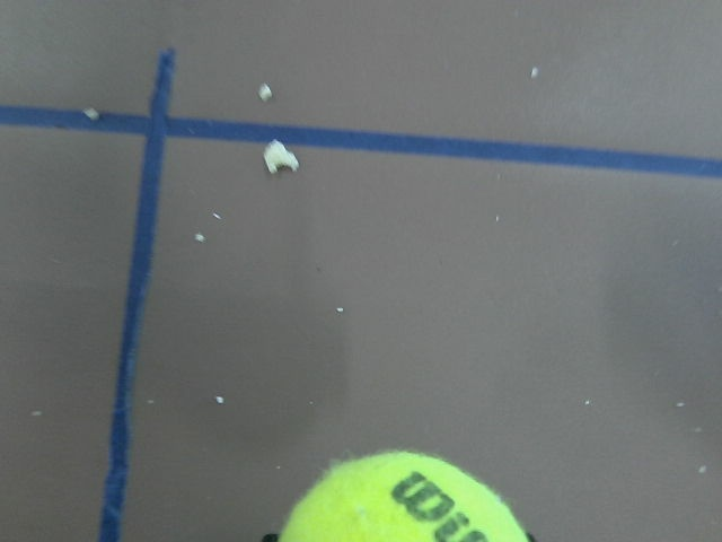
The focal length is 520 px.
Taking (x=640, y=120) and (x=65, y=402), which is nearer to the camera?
(x=65, y=402)

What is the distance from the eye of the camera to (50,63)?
28.5 cm

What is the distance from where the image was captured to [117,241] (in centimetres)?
27.5

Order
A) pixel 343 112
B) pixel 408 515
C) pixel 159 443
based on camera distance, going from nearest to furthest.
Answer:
pixel 408 515
pixel 159 443
pixel 343 112

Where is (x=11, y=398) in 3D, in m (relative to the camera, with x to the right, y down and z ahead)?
(-0.176, 0.062, 0.263)

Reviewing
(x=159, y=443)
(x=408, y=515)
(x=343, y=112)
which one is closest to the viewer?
(x=408, y=515)

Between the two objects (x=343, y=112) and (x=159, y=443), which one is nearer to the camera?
(x=159, y=443)

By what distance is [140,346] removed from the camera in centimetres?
26.9

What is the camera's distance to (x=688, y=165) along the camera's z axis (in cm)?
29.2

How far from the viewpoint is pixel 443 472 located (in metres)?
0.134

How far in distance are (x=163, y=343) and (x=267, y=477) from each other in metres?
0.086

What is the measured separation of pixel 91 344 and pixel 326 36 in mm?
208

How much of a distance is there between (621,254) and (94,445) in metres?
0.292

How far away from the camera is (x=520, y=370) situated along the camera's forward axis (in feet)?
0.900

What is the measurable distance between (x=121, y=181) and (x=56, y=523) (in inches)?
6.86

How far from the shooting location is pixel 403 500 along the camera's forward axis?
4.88 inches

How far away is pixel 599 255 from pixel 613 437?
0.096 m

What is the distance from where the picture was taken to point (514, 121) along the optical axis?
29.1 cm

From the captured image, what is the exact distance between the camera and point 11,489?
0.256 meters

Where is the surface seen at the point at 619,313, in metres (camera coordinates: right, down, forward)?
(0.138, 0.021, 0.281)

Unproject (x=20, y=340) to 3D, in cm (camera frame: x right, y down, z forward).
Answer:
(-17.4, 3.4, 26.7)

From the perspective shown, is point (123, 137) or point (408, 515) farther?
point (123, 137)

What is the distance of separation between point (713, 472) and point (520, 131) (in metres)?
0.207
